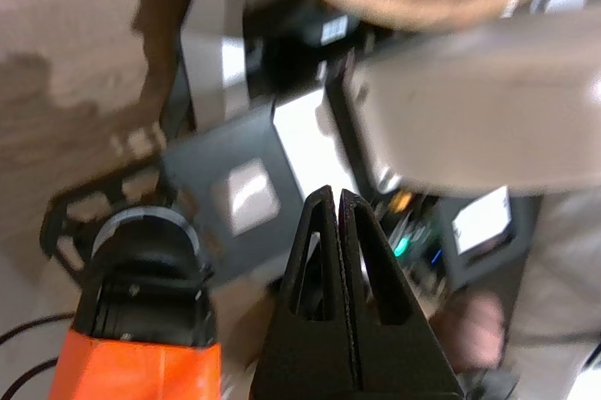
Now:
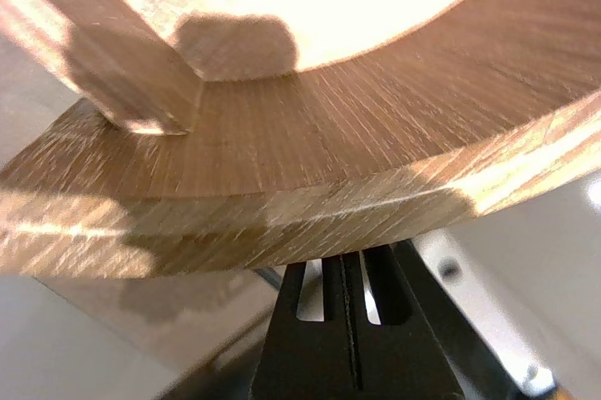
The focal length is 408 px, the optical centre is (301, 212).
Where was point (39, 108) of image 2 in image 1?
out of view
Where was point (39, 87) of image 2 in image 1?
out of view
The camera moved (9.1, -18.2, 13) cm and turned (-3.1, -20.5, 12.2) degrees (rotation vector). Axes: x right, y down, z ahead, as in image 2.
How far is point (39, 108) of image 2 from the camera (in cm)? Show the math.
In image 1: out of view, so can't triangulate
Estimated depth: about 66.1 cm
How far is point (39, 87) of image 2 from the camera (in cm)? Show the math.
In image 1: out of view, so can't triangulate
Estimated depth: about 64.6 cm
